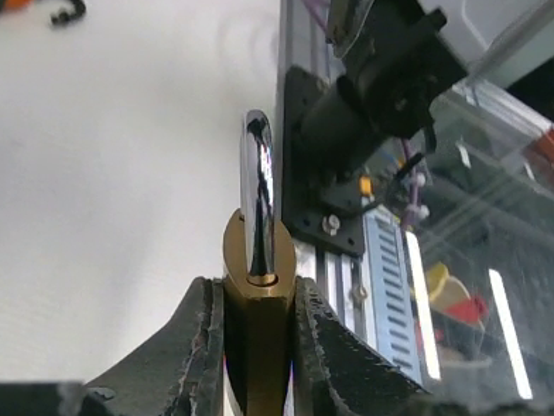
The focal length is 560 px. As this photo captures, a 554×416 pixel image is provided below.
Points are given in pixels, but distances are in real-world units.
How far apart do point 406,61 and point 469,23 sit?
0.044m

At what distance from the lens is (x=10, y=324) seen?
0.252 metres

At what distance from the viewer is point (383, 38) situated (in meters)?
0.365

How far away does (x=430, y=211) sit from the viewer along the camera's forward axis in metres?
0.522

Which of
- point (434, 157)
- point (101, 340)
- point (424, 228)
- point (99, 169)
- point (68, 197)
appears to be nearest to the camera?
point (101, 340)

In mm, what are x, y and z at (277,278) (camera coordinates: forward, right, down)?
(119, 0, 15)

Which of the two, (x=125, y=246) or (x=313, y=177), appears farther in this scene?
(x=313, y=177)

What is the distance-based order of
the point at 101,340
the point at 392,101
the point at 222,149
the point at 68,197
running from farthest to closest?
the point at 222,149, the point at 392,101, the point at 68,197, the point at 101,340

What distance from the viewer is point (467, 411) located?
0.033m

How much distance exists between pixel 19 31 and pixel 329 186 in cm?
24.4

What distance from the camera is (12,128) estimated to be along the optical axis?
1.034ft

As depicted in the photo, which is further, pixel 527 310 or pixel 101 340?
pixel 527 310

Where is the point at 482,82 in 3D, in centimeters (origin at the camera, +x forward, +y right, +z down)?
(79.2, 29.0, -17.6)

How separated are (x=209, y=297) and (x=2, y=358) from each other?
6.56 inches

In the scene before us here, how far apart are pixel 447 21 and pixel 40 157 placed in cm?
25.8

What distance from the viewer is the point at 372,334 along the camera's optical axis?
0.384m

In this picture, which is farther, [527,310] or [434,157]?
[434,157]

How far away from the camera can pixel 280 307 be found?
4.60 inches

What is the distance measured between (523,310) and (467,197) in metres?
0.127

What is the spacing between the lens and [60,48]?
0.372m

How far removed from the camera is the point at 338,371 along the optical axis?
8.4 centimetres

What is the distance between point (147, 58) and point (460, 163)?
0.363 metres

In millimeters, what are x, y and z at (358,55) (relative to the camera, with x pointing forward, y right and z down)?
(378, 55, -102)
